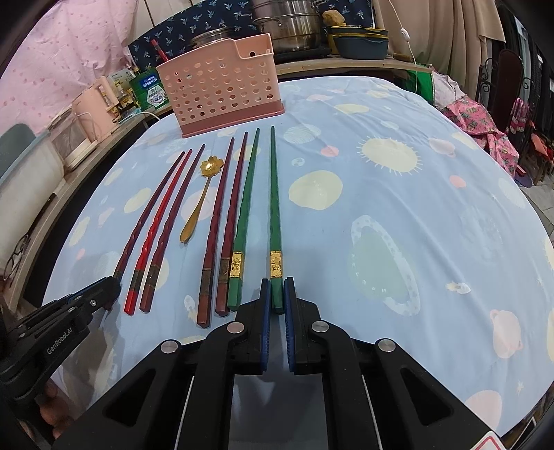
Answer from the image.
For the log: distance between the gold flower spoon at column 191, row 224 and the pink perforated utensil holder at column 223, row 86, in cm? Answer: Roughly 23.1 cm
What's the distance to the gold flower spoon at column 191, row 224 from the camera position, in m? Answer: Roughly 0.175 m
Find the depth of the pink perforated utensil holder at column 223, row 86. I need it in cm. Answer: Roughly 26.3 cm
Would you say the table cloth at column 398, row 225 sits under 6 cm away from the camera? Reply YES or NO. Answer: NO
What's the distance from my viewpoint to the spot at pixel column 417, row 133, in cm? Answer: Roughly 20.7 cm
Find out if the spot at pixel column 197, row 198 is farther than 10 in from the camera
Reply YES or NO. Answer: NO
